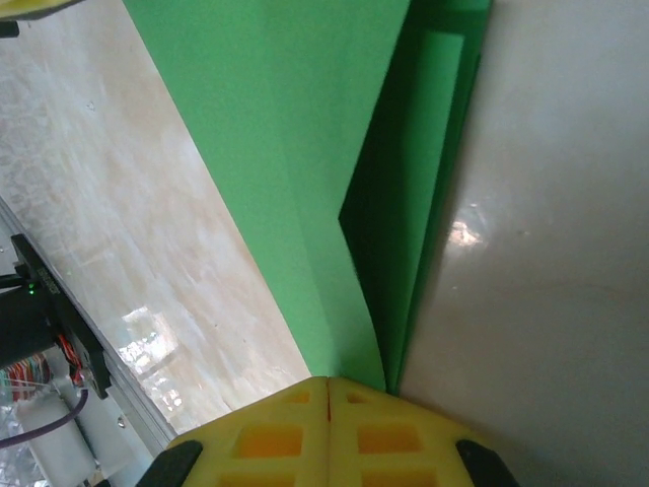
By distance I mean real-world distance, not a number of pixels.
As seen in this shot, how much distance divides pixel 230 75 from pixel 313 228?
0.116 ft

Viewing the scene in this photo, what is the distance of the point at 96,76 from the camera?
0.134m

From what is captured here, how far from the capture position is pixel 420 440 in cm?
6.5

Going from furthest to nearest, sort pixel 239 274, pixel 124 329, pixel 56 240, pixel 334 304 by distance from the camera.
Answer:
pixel 56 240, pixel 124 329, pixel 239 274, pixel 334 304

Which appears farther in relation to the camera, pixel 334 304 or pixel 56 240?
pixel 56 240

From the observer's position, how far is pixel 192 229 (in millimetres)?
122

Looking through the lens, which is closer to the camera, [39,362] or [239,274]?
[239,274]

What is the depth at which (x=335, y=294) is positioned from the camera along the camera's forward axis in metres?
0.082

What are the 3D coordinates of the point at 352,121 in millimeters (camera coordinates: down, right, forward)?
(-20, 4, 64)

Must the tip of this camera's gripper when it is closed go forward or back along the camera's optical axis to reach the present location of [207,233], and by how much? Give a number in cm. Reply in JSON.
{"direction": "forward", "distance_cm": 2.3}

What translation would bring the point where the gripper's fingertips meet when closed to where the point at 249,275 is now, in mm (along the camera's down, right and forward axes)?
(-28, -21, 14)

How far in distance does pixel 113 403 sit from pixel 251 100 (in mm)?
340

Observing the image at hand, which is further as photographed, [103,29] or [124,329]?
[124,329]

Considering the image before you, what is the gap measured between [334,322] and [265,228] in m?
0.026

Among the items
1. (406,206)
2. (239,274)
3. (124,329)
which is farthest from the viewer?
(124,329)

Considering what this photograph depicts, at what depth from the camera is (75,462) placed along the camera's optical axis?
65.2 centimetres

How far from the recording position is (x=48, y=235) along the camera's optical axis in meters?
0.300

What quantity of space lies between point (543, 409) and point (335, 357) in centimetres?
4.3

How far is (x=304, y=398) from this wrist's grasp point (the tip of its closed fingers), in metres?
0.014

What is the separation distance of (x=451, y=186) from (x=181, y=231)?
0.314 feet

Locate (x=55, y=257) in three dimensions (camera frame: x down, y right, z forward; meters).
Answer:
(0.007, -0.213, 0.312)

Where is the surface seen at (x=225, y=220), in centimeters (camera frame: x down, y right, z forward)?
(-0.7, -2.6, 10.6)

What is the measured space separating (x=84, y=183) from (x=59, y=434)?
0.659 m

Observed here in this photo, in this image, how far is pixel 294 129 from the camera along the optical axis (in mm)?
74

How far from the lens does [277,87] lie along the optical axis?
0.072 meters

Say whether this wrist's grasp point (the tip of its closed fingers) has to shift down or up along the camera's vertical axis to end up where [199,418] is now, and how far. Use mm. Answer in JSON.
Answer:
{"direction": "down", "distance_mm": 44}

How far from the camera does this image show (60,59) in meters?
0.153
